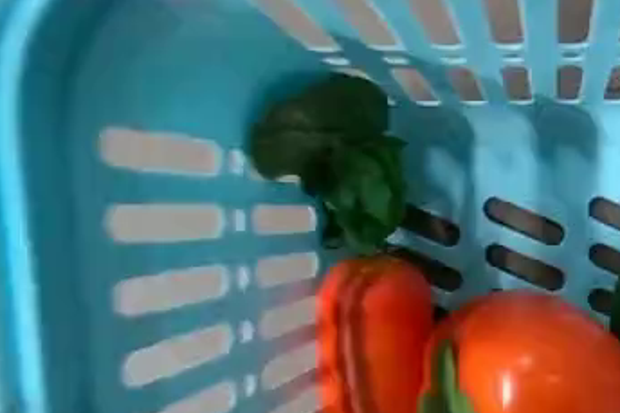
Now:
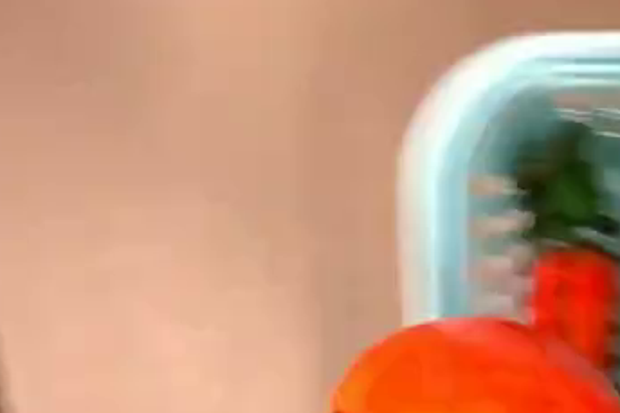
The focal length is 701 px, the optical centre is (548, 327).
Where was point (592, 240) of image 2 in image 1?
[411, 248]
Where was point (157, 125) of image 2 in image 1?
out of view
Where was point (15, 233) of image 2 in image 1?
out of view
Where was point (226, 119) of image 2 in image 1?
out of view
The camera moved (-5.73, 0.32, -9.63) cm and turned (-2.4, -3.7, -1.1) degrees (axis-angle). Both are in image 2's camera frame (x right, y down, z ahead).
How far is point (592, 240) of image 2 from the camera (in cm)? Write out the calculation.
Same point in image 1: (411, 248)
Lens distortion: small
Without the rotation = (411, 248) rotated by (2.4, 3.7, 1.1) degrees = (459, 217)
Disparity in x = 459 - 592 = -133 px
Pixels from centre = 459 - 548 = -89 px
Depth = (focal length * move right - pixels from centre * move ahead) / disparity = (701 * (-5.73) - (-89) * (-9.63)) / (-133) = (-4016.73 - 857.07) / (-133) = -4873.8 / (-133) = 36.6 cm
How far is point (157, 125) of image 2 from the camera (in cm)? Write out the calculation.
Same point in image 1: out of view, so can't triangulate
Estimated depth: about 37.7 cm
